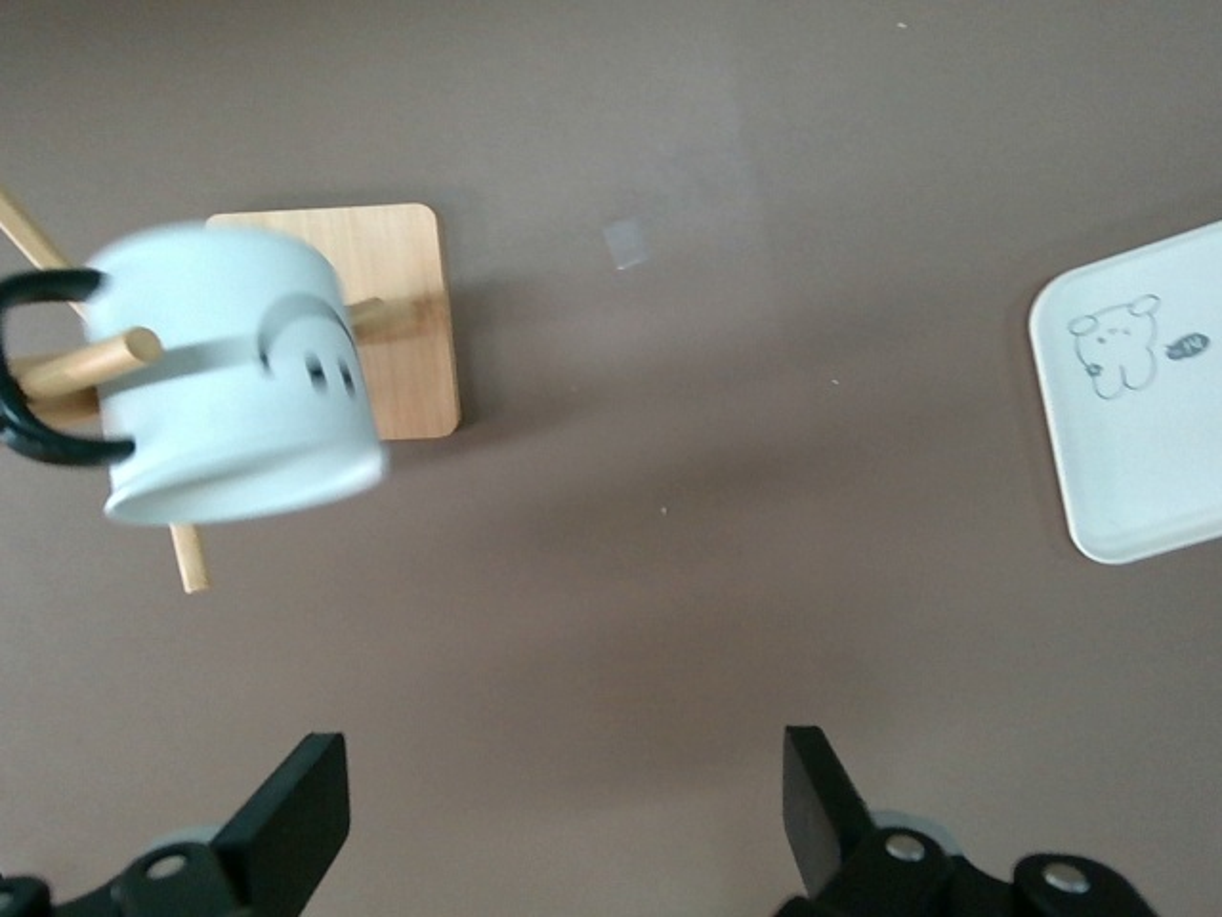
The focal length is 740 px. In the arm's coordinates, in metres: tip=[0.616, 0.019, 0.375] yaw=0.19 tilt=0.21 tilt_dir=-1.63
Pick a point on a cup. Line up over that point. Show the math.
Cup: at (249, 421)
Going straight down, the gripper lands at: (628, 401)
Offset right in the image ~ -0.098 m
Offset up in the image ~ 0.061 m (measured parallel to the ground, though from here the point appears below the landing spot)
Image right, in the arm's axes = (cos(yaw), sin(yaw)) = (cos(0.19), sin(0.19)) = (0.982, 0.189)
Image up, in the arm's axes = (-sin(yaw), cos(yaw)) = (-0.189, 0.982)
Move = offset right * image right + offset up * image up = -0.098 * (0.982, 0.189) + 0.061 * (-0.189, 0.982) = (-0.108, 0.041) m
Target = tip + move = (0.616, 0.019) + (-0.108, 0.041) = (0.508, 0.060) m
Length of the move = sqrt((-0.108)**2 + 0.041**2) = 0.116 m
Already lined up (within 0.02 m)? 0.116 >= 0.02, so no
